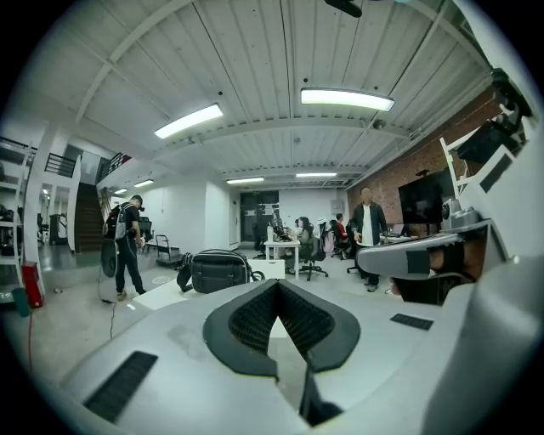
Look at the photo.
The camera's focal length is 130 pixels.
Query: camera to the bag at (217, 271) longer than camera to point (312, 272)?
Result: no
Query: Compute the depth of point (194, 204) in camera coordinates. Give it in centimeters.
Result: approximately 341.4cm
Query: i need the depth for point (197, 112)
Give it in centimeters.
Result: approximately 119.1cm
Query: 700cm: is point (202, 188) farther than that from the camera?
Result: no
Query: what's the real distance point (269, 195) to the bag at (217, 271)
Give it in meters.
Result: approximately 4.766m
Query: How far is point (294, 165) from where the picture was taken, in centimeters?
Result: approximately 378.2cm
